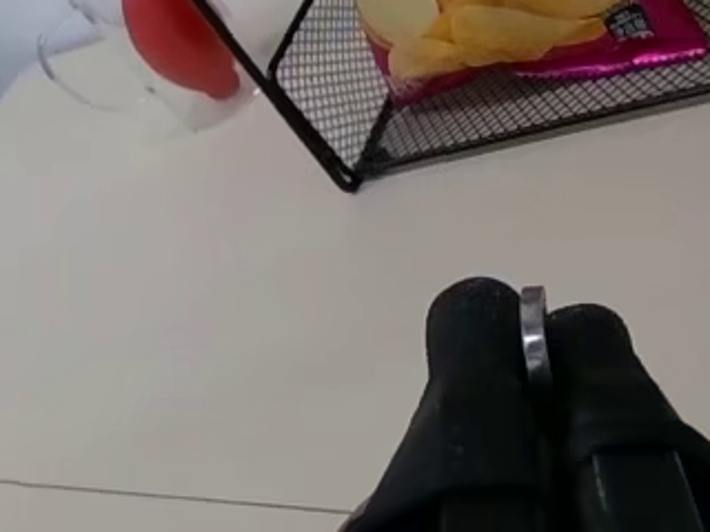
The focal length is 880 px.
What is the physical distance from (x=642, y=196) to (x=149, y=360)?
8.50 inches

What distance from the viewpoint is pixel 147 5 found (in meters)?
0.468

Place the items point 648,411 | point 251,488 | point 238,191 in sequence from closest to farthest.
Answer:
point 648,411 → point 251,488 → point 238,191

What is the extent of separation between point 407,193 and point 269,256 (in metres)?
0.068

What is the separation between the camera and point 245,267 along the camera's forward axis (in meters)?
0.386

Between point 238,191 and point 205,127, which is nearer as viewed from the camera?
point 238,191

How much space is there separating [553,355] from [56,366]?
373 mm

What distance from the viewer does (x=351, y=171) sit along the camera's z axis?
37.4cm

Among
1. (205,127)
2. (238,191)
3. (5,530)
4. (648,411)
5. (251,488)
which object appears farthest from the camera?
(205,127)

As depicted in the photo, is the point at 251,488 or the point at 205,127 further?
the point at 205,127

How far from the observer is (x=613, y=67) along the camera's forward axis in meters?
0.321

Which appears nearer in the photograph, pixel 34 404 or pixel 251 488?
pixel 251 488

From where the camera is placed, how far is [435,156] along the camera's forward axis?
1.161 ft

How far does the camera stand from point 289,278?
0.363 meters

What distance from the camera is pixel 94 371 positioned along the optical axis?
399 mm

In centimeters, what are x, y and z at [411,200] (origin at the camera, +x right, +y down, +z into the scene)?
(2.3, -2.6, 35.0)

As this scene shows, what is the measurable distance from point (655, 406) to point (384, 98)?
13.33 inches

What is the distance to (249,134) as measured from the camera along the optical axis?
0.469 meters

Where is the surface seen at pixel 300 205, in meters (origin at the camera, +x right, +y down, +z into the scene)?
(-0.023, -0.027, 0.395)

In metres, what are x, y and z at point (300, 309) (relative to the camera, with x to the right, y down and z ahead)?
(-0.021, 0.017, 0.345)

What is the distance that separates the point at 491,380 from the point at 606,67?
269 mm

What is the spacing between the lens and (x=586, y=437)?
7.2 cm
